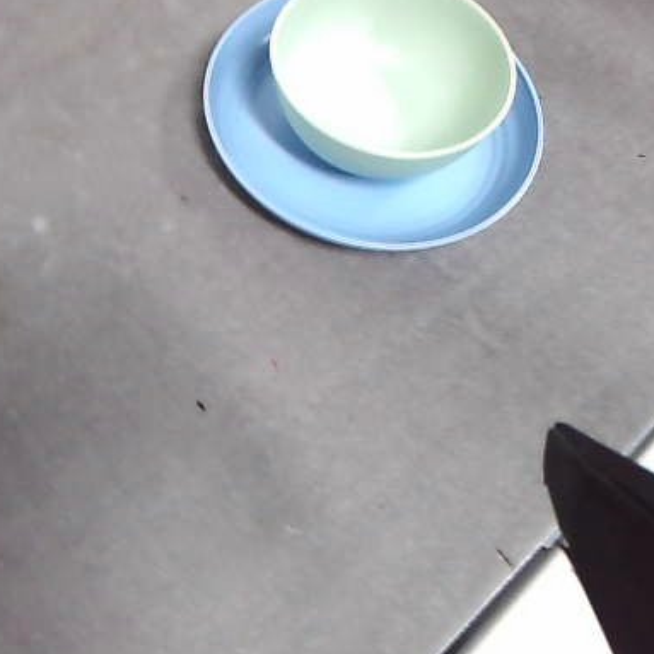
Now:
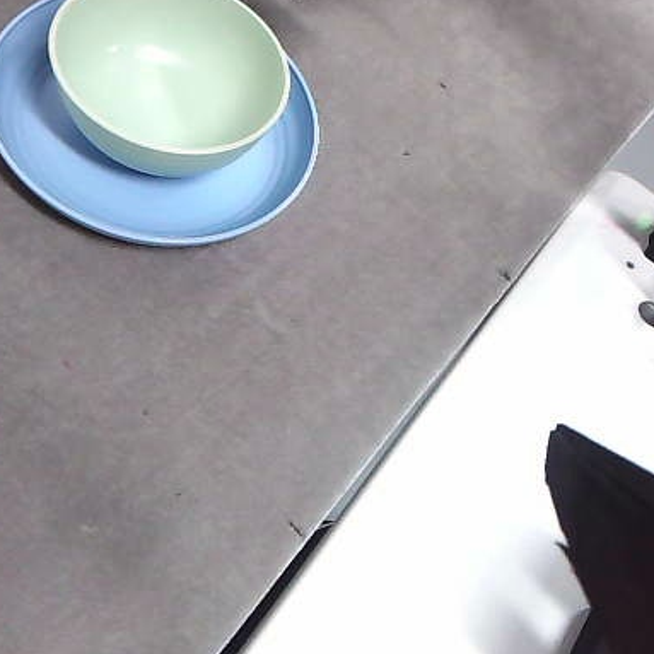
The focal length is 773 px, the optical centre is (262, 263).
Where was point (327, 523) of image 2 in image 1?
[541, 552]
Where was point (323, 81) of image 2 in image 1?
[548, 75]
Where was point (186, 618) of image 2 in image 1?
[388, 635]
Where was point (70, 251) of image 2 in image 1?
[280, 252]
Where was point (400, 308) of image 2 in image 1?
[629, 327]
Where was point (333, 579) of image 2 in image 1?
[545, 616]
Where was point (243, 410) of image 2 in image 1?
[451, 426]
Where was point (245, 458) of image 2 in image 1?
[452, 476]
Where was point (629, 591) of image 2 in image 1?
on the gripper
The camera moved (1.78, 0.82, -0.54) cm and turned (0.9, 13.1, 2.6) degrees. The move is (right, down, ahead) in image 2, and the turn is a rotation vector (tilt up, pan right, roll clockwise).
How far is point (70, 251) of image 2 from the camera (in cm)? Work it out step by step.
Match in image 1: (280, 252)
Lens distortion: small
Corrected for the turn = (280, 252) rotated by (-0.9, -13.1, -2.6) degrees = (101, 267)
Shift in x = 101 - 70 = 31 px
Pixels from centre = 101 - 262 = -161 px
Depth = (focal length × move right - pixels from centre × move ahead) / shift = (773 × 1.78 - (-161) × (-0.54)) / 31 = (1375.94 - 86.94) / 31 = 1289 / 31 = 41.6 cm
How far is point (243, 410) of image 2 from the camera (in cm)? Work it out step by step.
Match in image 1: (451, 426)
Lens distortion: small
Corrected for the turn = (451, 426) rotated by (-0.9, -13.1, -2.6) degrees = (278, 429)
Shift in x = 278 - 243 = 35 px
Pixels from centre = 278 - 262 = 16 px
Depth = (focal length × move right - pixels from centre × move ahead) / shift = (773 × 1.78 - 16 × (-0.54)) / 35 = (1375.94 - (-8.64)) / 35 = 1384.58 / 35 = 39.6 cm
